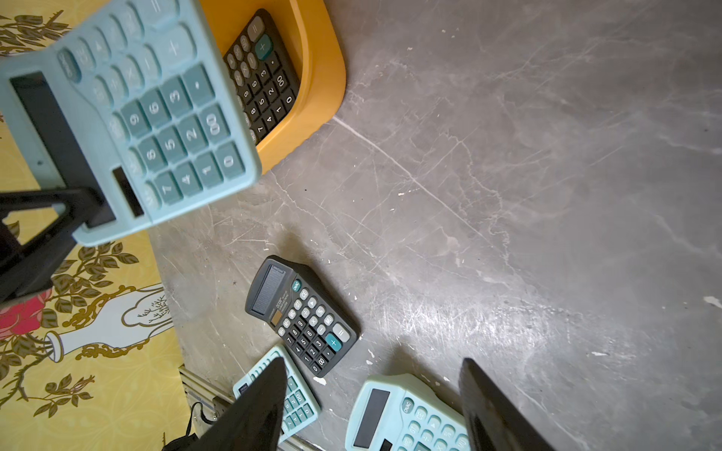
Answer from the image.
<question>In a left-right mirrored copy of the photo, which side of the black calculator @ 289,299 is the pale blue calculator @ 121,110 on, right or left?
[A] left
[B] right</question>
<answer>[B]</answer>
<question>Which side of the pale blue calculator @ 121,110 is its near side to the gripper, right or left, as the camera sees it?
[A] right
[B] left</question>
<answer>[A]</answer>
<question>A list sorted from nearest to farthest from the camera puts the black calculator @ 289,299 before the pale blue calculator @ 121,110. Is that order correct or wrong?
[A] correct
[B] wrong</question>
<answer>[B]</answer>
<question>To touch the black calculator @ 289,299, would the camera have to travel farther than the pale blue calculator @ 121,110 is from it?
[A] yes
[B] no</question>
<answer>[A]</answer>
